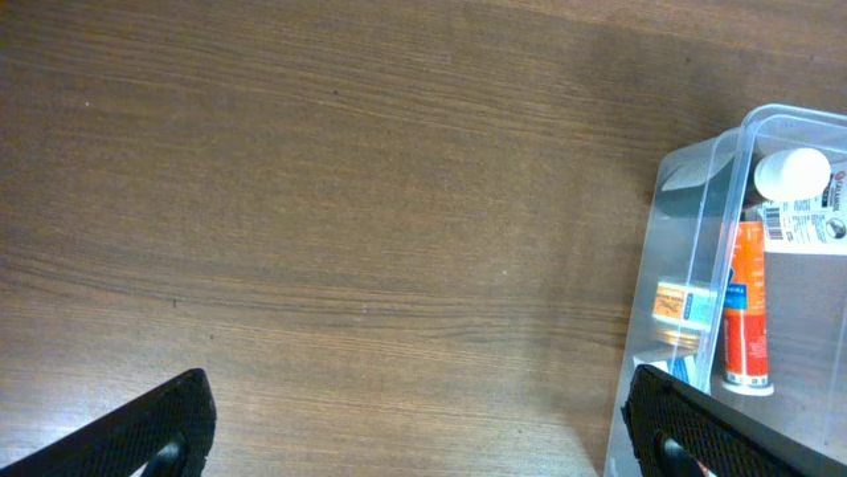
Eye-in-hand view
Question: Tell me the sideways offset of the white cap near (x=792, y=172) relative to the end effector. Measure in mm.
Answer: Right: 216 millimetres

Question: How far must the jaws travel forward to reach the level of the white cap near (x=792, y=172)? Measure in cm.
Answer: 17.1 centimetres

